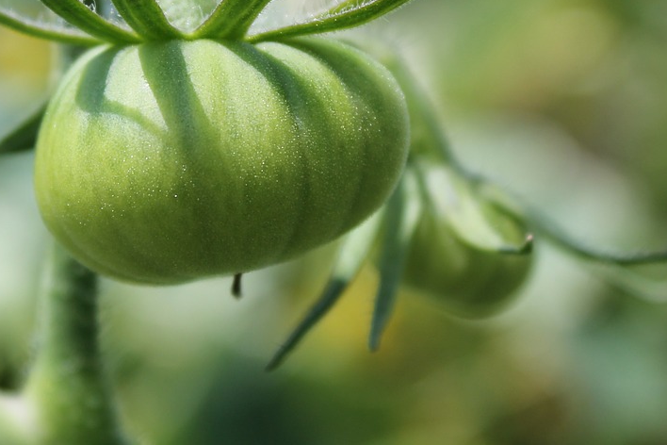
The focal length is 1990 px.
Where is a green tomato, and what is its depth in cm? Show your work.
Position in the image: (216, 155)
Edges: (35, 180), (407, 125)
Apparent size = √((407 − 35)² + (180 − 125)²) = 376 px
Physical size ≈ 3.0 cm
Depth = focal length × physical size ÷ apparent size = 1990 × 3.0 ÷ 376 = 15.9 cm
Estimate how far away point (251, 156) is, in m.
0.156
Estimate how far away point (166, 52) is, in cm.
16.1
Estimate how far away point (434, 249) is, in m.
0.193
